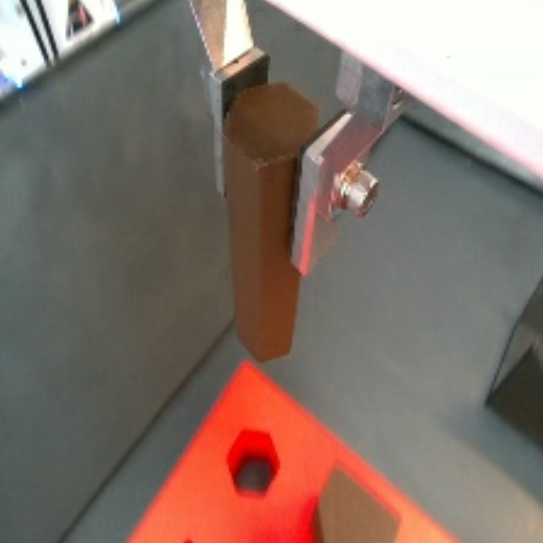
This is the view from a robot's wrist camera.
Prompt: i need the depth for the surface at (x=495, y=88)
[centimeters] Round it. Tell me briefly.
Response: The surface at (x=495, y=88) sits 7cm from the camera.

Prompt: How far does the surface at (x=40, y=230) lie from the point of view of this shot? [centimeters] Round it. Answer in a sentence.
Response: Looking through the camera, the surface at (x=40, y=230) is about 27cm away.

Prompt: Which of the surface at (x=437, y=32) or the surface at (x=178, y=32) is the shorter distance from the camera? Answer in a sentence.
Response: From the camera's viewpoint, the closer of the surface at (x=437, y=32) and the surface at (x=178, y=32) is the surface at (x=437, y=32).

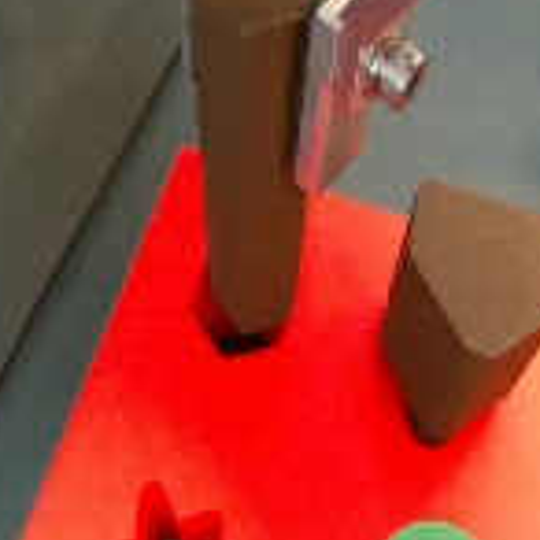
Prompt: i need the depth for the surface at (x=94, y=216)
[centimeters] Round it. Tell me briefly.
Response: The surface at (x=94, y=216) sits 28cm from the camera.

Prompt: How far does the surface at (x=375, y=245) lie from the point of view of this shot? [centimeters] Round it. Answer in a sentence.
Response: Looking through the camera, the surface at (x=375, y=245) is about 21cm away.

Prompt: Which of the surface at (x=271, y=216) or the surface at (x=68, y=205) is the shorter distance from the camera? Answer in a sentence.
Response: From the camera's viewpoint, the closer of the surface at (x=271, y=216) and the surface at (x=68, y=205) is the surface at (x=271, y=216).

